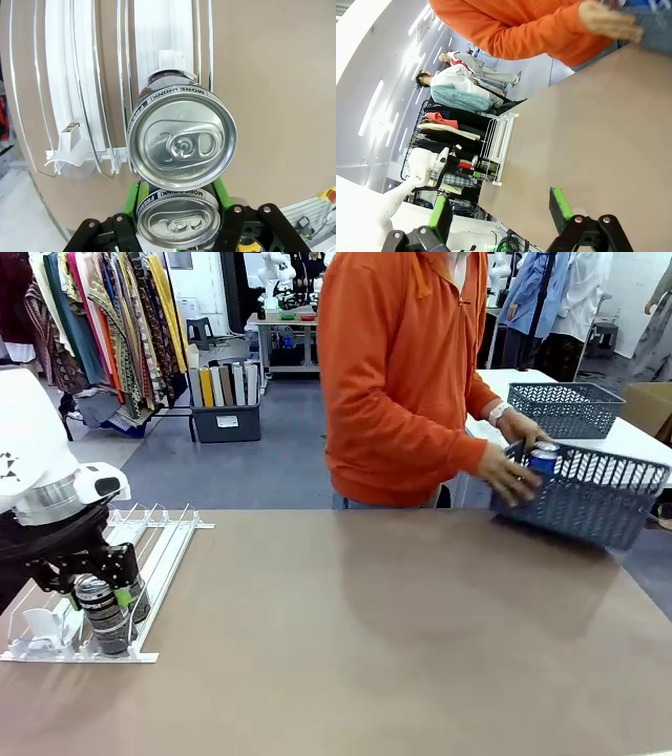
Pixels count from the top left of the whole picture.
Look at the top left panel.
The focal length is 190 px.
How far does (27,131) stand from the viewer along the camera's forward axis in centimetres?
23.5

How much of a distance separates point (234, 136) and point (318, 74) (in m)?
0.263

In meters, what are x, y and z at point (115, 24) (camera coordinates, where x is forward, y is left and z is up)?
(0.194, 0.062, 0.122)

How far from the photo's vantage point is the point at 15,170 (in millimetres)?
1227

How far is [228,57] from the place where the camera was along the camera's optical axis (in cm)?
21.7

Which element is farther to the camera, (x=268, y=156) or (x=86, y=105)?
(x=268, y=156)

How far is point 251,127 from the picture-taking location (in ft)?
0.831

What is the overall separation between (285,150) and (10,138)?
148.5 cm

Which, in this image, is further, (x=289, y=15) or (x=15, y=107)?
(x=15, y=107)

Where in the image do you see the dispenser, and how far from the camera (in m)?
(79, 79), 0.210 m

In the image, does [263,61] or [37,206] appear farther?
[37,206]

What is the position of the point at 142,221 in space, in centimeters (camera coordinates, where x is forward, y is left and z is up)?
(10.6, 1.6, -5.6)

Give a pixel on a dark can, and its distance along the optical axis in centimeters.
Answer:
(178, 223), 10.6 centimeters

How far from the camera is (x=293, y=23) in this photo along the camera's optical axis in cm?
19.9

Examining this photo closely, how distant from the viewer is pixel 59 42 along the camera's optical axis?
0.191 metres

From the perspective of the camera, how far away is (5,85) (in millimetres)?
205

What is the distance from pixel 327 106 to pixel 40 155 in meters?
0.486

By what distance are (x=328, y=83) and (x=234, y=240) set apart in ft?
1.026

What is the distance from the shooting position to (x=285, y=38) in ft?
0.680
